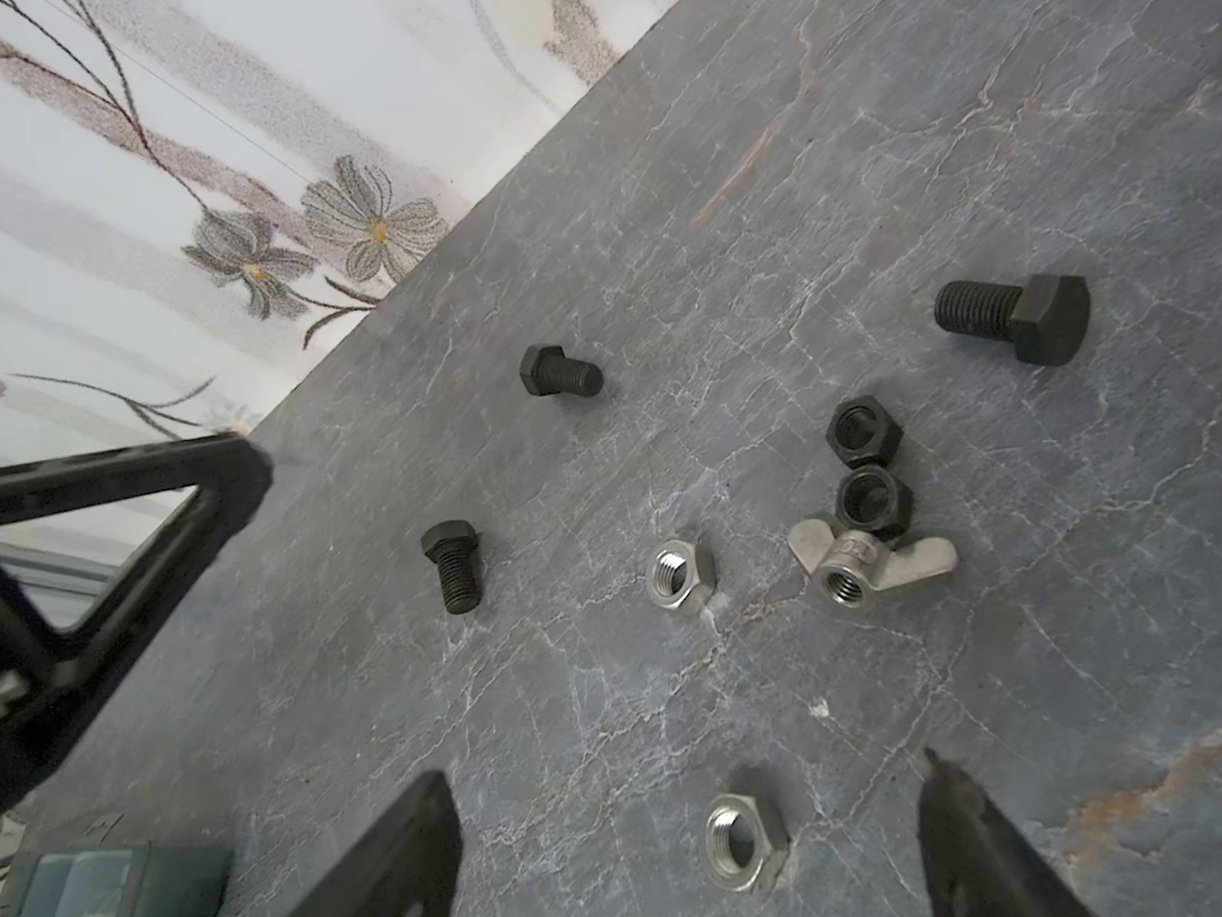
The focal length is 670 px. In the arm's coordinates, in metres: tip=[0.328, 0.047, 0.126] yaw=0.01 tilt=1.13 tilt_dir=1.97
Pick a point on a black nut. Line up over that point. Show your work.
Black nut: pixel (860, 433)
Spot straight below the gripper: (961, 819)
Gap right in the picture: about -0.008 m
Gap up in the picture: about 0.107 m
Picture right, in the arm's axes = (cos(yaw), sin(yaw)) = (cos(0.01), sin(0.01)) = (1.000, 0.010)
Picture up, in the arm's axes = (-sin(yaw), cos(yaw)) = (-0.010, 1.000)
Move = gap right * picture right + gap up * picture up = -0.008 * (1.000, 0.010) + 0.107 * (-0.010, 1.000) = (-0.009, 0.107) m
New position = tip + move = (0.328, 0.047) + (-0.009, 0.107) = (0.319, 0.154) m
Length of the move = sqrt((-0.009)^2 + 0.107^2) = 0.107 m
Lined up to begin with (within 0.02 m)? 0.107 >= 0.02, so no
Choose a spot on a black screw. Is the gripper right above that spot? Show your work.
Black screw: pixel (1038, 317)
Spot straight below the gripper: (961, 819)
Gap right in the picture: about 0.053 m
Gap up in the picture: about 0.111 m
Picture right, in the arm's axes = (cos(yaw), sin(yaw)) = (cos(0.01), sin(0.01)) = (1.000, 0.010)
Picture up, in the arm's axes = (-sin(yaw), cos(yaw)) = (-0.010, 1.000)
Move = gap right * picture right + gap up * picture up = 0.053 * (1.000, 0.010) + 0.111 * (-0.010, 1.000) = (0.052, 0.112) m
New position = tip + move = (0.328, 0.047) + (0.052, 0.112) = (0.380, 0.159) m
Length of the move = sqrt(0.052^2 + 0.112^2) = 0.123 m
Lined up (within 0.02 m)? 0.123 >= 0.02, so no
